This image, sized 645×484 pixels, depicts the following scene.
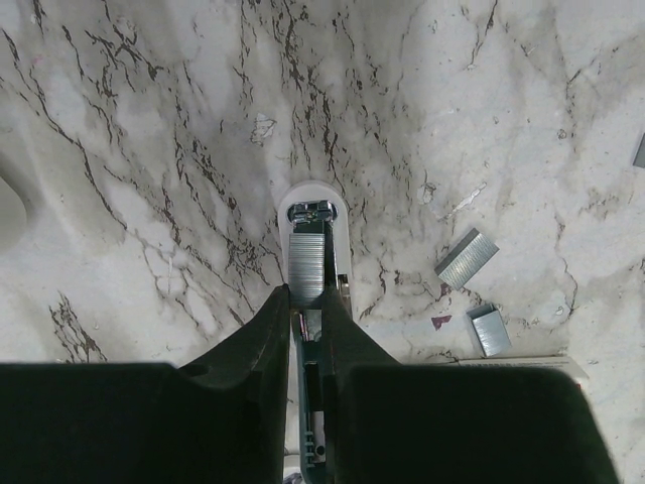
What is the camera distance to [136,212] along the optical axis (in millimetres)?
160

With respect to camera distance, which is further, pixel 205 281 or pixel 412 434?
pixel 205 281

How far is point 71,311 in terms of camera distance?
0.579 feet

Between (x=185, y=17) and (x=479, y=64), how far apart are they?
10.4 cm

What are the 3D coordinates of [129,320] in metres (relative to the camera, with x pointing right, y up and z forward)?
(-0.090, -0.033, 0.179)

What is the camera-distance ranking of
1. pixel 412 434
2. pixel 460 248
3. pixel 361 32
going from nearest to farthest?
pixel 412 434
pixel 361 32
pixel 460 248

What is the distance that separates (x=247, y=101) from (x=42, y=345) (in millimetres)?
149

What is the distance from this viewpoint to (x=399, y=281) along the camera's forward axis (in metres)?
0.175

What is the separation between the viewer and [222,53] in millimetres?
138

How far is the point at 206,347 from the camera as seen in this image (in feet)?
0.610

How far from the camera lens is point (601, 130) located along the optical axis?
0.152 metres

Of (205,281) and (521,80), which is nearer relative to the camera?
(521,80)

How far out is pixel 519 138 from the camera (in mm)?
152

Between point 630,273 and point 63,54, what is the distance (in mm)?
246

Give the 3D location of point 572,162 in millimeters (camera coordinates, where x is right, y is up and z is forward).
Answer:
(99, 34, 156)

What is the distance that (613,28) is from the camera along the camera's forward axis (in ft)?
0.455

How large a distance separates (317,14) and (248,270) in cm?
10.2

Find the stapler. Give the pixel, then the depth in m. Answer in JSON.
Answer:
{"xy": [313, 202], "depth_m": 0.153}
